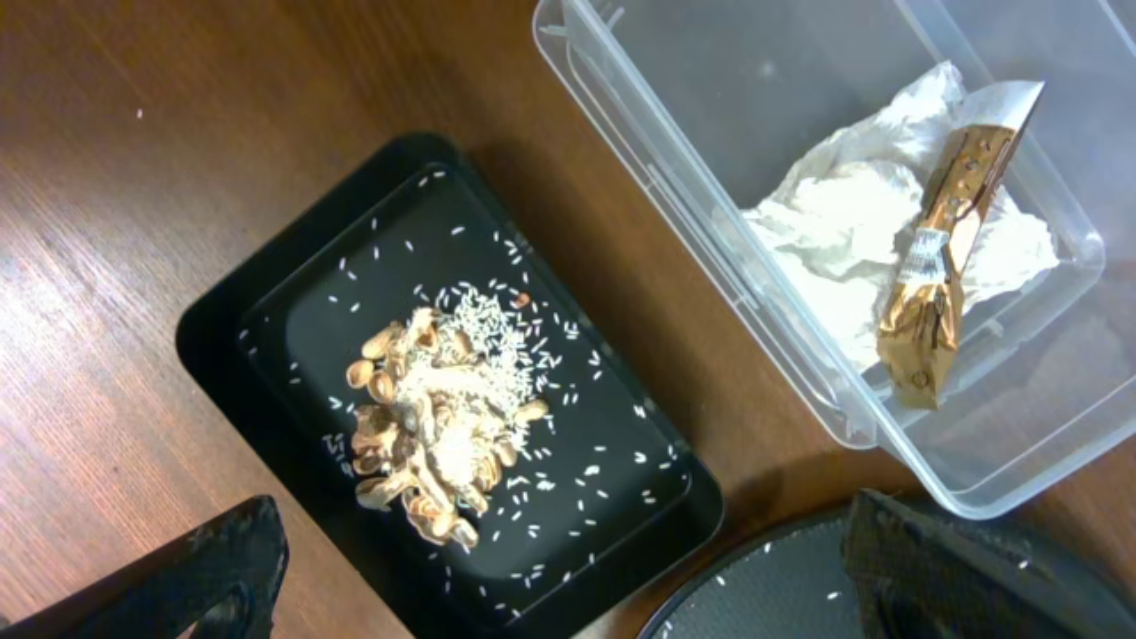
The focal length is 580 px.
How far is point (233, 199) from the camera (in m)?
0.330
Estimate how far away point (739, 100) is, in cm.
32.5
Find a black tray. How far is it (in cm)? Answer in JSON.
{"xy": [409, 233], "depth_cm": 33.3}
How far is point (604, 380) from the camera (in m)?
0.342
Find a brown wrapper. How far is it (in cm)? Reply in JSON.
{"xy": [920, 322], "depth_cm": 30.2}
